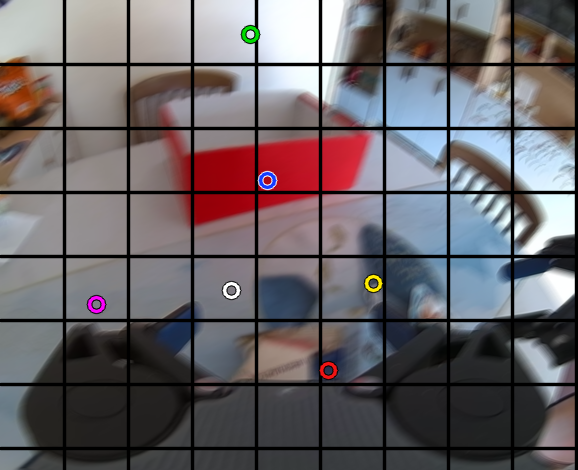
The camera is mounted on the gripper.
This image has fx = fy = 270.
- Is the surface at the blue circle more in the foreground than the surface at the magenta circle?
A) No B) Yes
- A) No
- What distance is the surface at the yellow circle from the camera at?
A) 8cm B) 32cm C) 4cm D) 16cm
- B) 32cm
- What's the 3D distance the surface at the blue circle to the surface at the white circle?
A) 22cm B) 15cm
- B) 15cm
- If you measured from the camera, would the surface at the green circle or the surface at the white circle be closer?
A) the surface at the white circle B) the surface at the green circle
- A) the surface at the white circle
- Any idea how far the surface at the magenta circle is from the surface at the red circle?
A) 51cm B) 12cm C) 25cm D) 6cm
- C) 25cm
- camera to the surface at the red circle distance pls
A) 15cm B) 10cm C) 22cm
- C) 22cm
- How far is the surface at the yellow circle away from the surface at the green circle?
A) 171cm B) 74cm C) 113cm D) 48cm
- C) 113cm
